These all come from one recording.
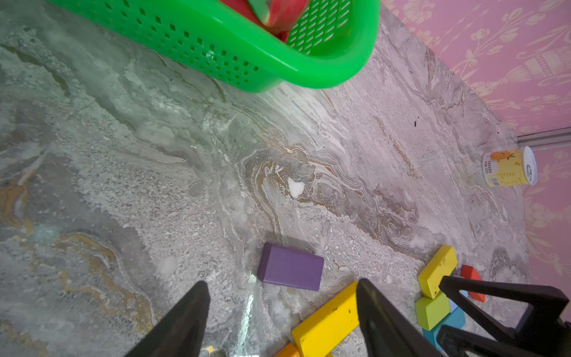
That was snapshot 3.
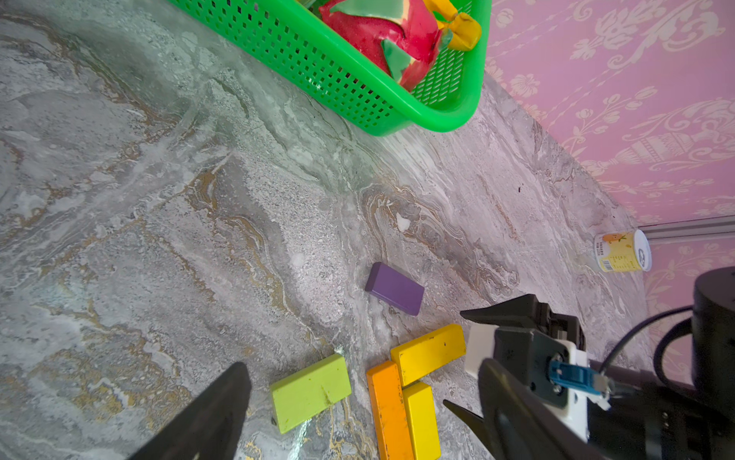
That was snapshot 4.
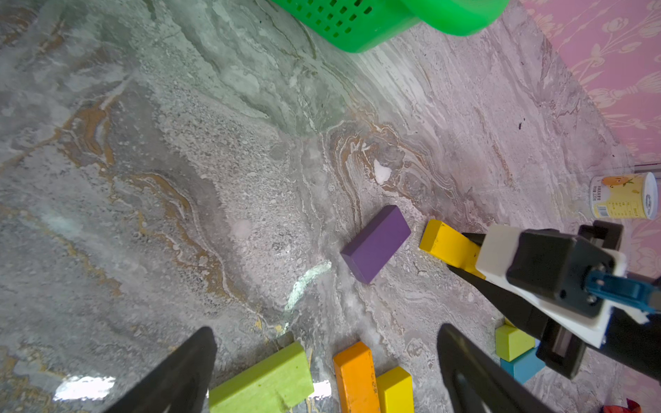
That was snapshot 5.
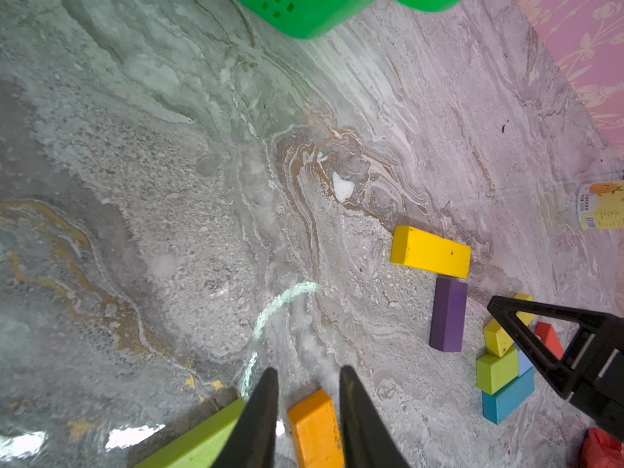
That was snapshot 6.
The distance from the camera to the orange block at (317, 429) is 0.167 m.
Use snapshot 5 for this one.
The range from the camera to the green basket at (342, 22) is 0.152 m.
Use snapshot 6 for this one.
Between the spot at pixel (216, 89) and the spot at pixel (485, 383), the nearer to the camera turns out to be the spot at pixel (216, 89).
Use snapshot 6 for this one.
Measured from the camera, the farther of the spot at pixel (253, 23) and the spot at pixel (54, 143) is the spot at pixel (253, 23).
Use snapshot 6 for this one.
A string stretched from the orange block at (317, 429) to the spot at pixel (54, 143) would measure 0.200 m.
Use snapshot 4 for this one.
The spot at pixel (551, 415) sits 0.068 m from the camera.
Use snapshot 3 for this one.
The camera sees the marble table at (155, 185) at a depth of 0.149 m.
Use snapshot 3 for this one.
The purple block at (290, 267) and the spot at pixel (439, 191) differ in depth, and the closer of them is the purple block at (290, 267).
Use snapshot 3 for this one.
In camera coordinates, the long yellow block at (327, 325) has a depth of 0.191 m.
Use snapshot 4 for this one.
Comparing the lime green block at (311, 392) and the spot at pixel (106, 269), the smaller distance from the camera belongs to the spot at pixel (106, 269).
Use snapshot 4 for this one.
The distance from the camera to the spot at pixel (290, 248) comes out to 0.227 m.
